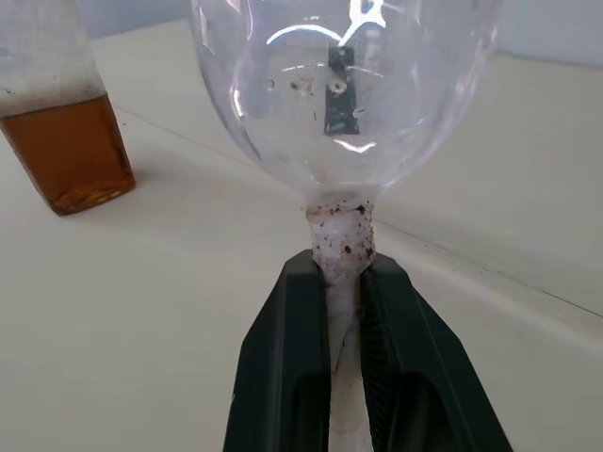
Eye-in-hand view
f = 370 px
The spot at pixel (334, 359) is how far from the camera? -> 81 mm
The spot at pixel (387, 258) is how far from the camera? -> 83 mm
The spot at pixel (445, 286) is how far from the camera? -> 161 mm
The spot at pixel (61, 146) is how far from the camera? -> 206 mm
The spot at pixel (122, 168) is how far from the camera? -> 236 mm
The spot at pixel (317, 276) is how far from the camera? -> 77 mm
